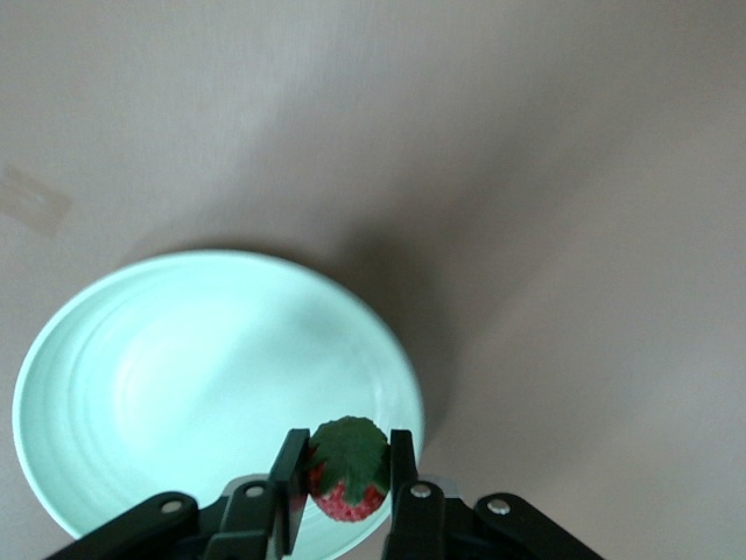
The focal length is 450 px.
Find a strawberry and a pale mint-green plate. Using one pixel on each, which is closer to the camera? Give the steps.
Strawberry: pixel (347, 496), depth ≈ 13.7 cm
Pale mint-green plate: pixel (176, 385), depth ≈ 23.9 cm
Depths: 13.7 < 23.9
Closer: strawberry
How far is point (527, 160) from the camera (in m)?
0.22
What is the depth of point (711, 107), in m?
0.22
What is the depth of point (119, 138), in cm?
20.3
